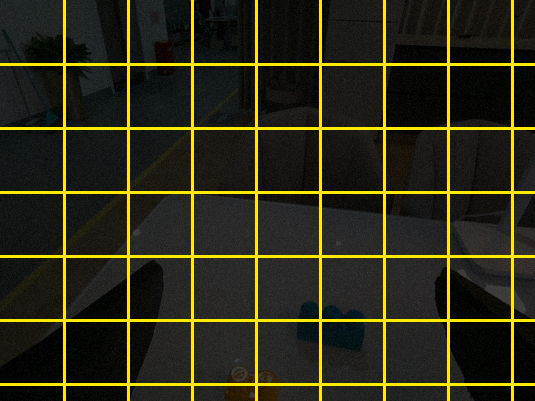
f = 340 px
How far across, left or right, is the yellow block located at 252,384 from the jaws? Left 1.0 inches.
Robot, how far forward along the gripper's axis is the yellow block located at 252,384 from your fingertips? 6.0 inches.
